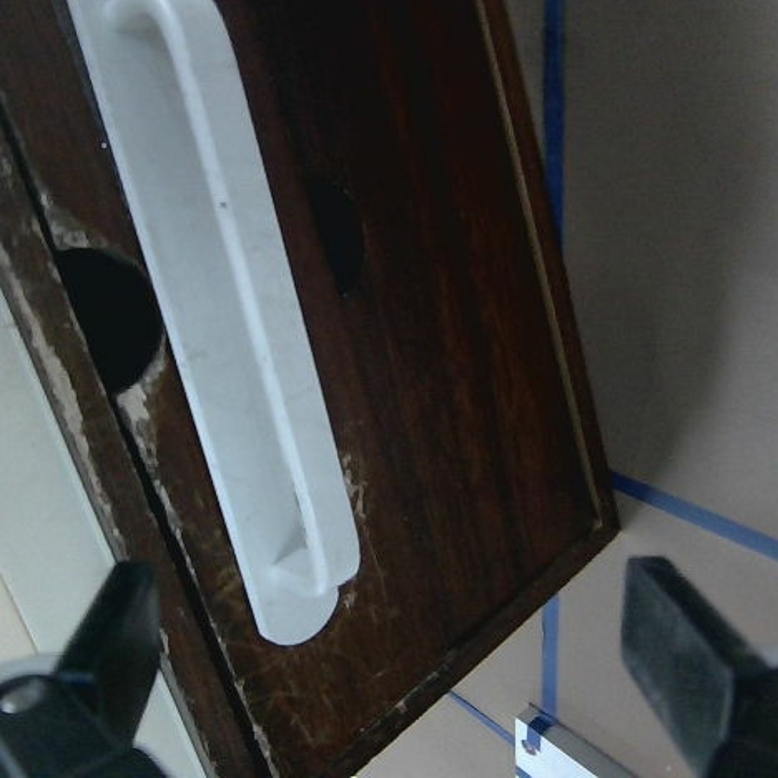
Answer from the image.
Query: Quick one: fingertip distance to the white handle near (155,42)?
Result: The white handle near (155,42) is 0.138 meters away.
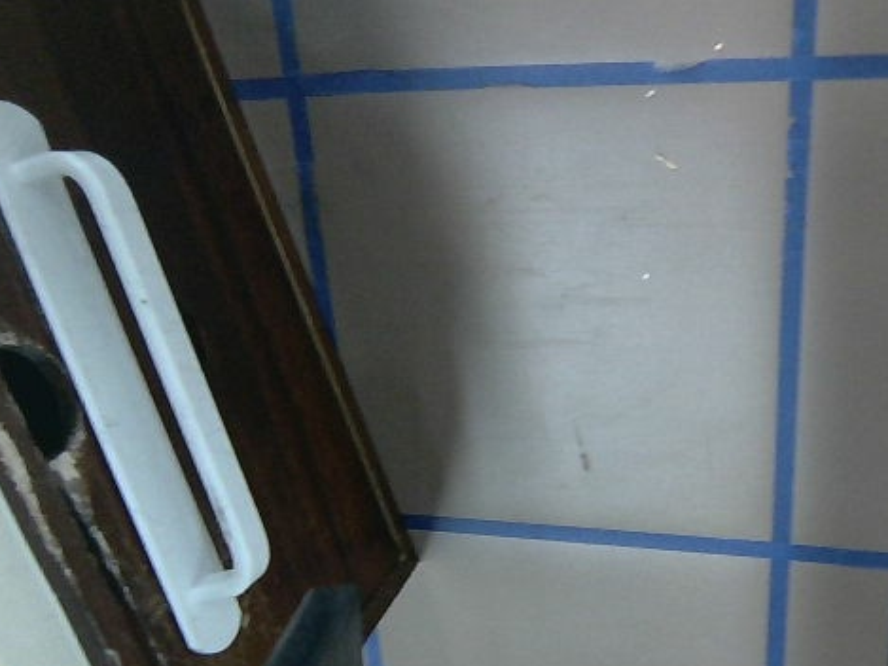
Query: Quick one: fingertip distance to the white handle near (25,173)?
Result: The white handle near (25,173) is 0.249 meters away.
